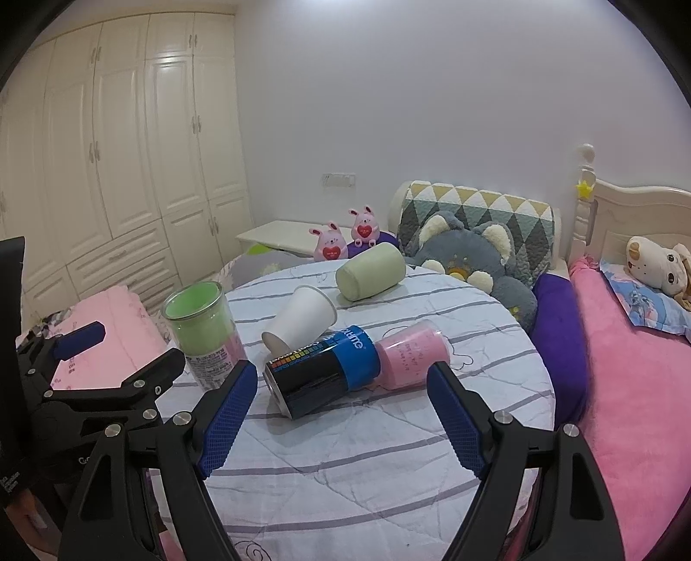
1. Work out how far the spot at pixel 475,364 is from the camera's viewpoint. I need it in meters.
Around 0.292 meters
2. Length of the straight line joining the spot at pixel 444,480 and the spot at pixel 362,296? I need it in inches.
Around 12.0 inches
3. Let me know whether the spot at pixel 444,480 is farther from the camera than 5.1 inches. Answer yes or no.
Yes
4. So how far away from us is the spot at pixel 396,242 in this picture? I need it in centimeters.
Around 111.7 centimeters
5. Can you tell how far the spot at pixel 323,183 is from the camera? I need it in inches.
Around 60.7 inches
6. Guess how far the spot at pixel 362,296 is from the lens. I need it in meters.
Around 0.429 meters
